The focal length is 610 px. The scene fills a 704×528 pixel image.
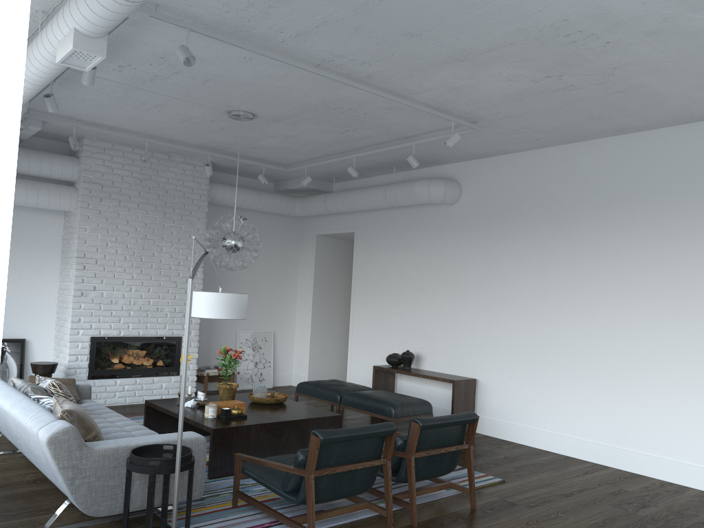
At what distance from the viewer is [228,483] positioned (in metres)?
4.67

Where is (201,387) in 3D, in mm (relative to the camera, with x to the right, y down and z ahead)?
(-2179, 1790, 8842)

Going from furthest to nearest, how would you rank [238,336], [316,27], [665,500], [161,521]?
[238,336] > [665,500] > [316,27] > [161,521]

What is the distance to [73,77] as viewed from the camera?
5194mm

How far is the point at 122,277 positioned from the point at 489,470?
4.86m

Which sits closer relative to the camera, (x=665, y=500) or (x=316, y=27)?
(x=316, y=27)

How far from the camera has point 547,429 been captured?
6374 millimetres

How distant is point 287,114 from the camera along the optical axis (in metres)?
5.94

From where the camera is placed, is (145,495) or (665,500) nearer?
(145,495)

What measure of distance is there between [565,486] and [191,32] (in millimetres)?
4591

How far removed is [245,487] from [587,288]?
3820 millimetres

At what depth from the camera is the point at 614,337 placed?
233 inches

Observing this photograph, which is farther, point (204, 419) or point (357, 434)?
point (204, 419)

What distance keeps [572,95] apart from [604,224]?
1.63m

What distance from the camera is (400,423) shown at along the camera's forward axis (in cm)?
735

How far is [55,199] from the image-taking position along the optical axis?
23.4 feet

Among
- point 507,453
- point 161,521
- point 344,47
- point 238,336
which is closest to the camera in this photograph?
point 161,521

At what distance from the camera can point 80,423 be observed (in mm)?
3755

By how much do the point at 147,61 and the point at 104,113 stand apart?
1.78 metres

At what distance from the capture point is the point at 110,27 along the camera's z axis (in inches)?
118

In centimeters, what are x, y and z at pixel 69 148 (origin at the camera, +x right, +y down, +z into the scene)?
(-356, -146, 769)

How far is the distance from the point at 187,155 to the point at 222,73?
3.34m

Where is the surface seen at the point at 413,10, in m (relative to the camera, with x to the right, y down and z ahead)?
(0.37, -1.52, 3.66)
